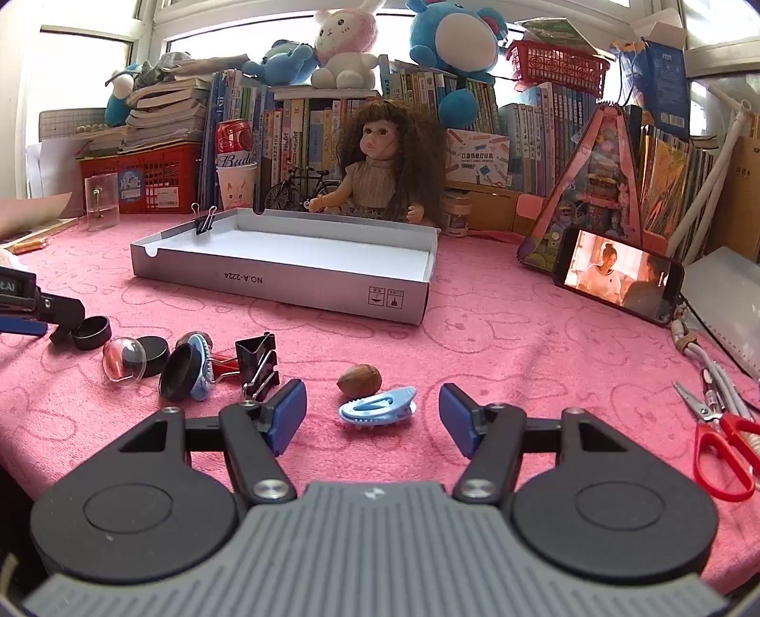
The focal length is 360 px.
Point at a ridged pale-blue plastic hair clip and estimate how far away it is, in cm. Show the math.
Pixel: (377, 408)
Edge pixels: (344, 420), (414, 400)
Apparent size = √((414 - 344)² + (420 - 400)²) = 73 px
Actual size ≈ 3.6 cm
Depth = focal length · actual size / apparent size = 360 · 3.6 / 73 = 17.8 cm
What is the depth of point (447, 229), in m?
0.581
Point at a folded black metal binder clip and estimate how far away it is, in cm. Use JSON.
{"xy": [259, 363], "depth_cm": 17.2}
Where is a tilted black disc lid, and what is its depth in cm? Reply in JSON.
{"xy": [179, 373], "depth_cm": 16.9}
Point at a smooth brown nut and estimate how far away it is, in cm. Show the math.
Pixel: (359, 381)
Edge pixels: (341, 392), (379, 371)
Apparent size = √((379 - 341)² + (392 - 371)²) = 43 px
Actual size ≈ 2.3 cm
Depth = focal length · actual size / apparent size = 360 · 2.3 / 43 = 19.3 cm
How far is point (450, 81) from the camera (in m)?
0.591
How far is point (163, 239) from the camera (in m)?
0.355
